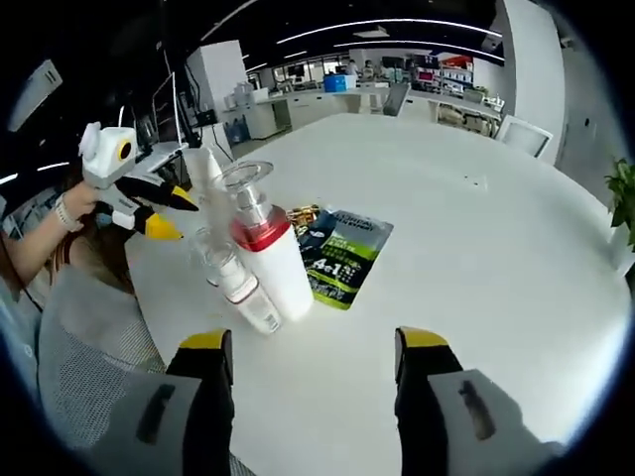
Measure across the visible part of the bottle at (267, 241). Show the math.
Real size ≈ 4.2 cm
Edge pixels: (238, 251), (294, 233)
Size in pixels = √((294 - 238)² + (251 - 233)²) = 59 px
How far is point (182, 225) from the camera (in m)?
0.406
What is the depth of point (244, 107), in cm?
306.2
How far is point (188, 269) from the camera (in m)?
0.301
